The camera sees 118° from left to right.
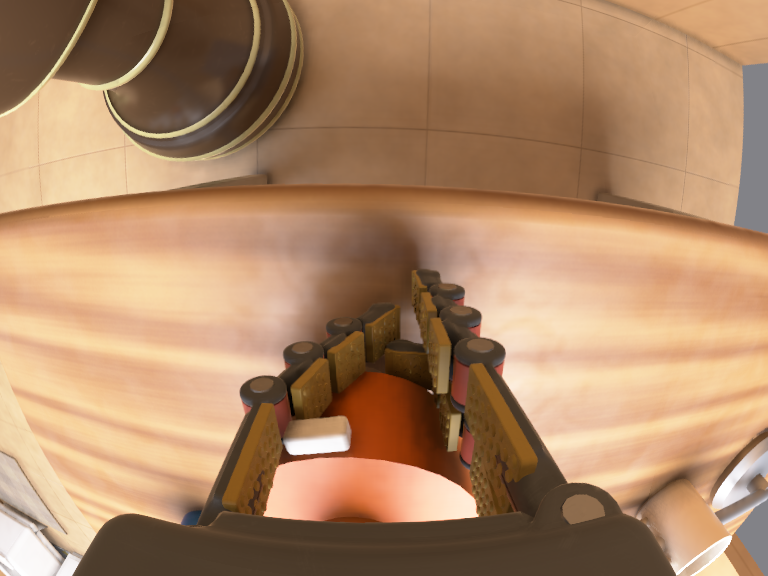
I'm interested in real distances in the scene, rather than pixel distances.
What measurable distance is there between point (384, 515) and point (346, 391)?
4.9cm

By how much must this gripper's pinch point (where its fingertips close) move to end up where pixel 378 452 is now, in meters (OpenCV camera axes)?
(0.000, 0.032, -0.060)

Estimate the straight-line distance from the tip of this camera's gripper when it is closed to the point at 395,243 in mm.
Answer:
48

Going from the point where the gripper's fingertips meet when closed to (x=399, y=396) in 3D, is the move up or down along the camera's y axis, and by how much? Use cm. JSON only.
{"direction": "down", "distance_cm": 2.3}

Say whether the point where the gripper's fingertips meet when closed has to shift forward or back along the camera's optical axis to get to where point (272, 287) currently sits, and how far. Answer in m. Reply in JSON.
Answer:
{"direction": "forward", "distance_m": 0.029}

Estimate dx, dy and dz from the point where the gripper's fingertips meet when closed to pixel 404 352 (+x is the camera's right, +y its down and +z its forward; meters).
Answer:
(0.011, 0.008, -0.012)

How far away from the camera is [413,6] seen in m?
0.78

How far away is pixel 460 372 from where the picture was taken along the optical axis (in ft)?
0.33

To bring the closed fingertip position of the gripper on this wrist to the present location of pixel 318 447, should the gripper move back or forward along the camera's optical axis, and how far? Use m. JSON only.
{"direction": "back", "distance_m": 0.065}

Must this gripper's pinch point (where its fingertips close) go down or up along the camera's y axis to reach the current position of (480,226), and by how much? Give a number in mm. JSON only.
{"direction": "up", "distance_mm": 51}

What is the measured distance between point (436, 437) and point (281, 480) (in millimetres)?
57

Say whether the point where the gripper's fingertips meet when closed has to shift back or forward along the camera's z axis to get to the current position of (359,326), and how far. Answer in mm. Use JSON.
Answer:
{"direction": "back", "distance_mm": 18}

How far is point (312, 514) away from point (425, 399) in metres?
0.06

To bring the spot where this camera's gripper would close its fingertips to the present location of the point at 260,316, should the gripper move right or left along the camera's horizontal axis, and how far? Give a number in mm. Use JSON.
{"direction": "left", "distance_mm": 68}

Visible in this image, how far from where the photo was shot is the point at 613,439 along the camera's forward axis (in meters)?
0.24

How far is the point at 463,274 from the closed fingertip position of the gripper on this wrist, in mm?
58

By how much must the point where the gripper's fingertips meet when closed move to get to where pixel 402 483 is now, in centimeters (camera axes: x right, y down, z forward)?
(0.8, 4.4, -5.9)

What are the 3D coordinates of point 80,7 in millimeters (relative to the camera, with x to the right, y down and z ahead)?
(-315, -291, 213)

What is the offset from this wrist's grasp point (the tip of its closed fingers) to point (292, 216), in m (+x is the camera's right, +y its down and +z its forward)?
(-0.045, -0.055, 0.016)

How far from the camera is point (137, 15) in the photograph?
35.8cm
